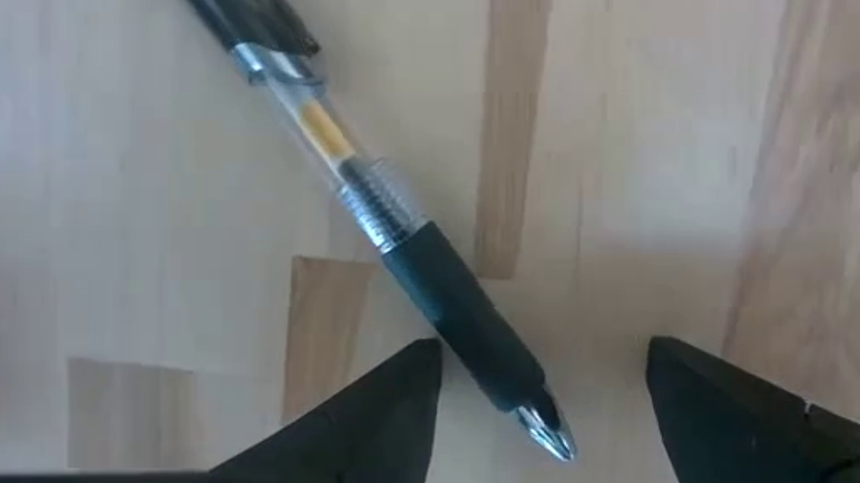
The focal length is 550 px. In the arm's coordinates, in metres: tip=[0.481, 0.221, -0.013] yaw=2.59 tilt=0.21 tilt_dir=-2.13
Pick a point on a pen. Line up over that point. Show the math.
Pen: pixel (249, 17)
Spot straight below the gripper: (544, 354)
Error right in the image ≈ -0.049 m
Error up in the image ≈ 0.060 m
Image right, in the arm's axes = (cos(yaw), sin(yaw)) = (cos(2.59), sin(2.59)) = (-0.852, 0.524)
Image up, in the arm's axes = (-sin(yaw), cos(yaw)) = (-0.524, -0.852)
Move = error right × image right + error up × image up = -0.049 × (-0.852, 0.524) + 0.060 × (-0.524, -0.852) = (0.010, -0.077) m
New position = tip + move = (0.481, 0.221) + (0.010, -0.077) = (0.491, 0.144) m
Distance to move = √(0.010² + (-0.077)²) = 0.078 m
Lined up before the move (within 0.02 m)? 0.078 ≥ 0.02, so no
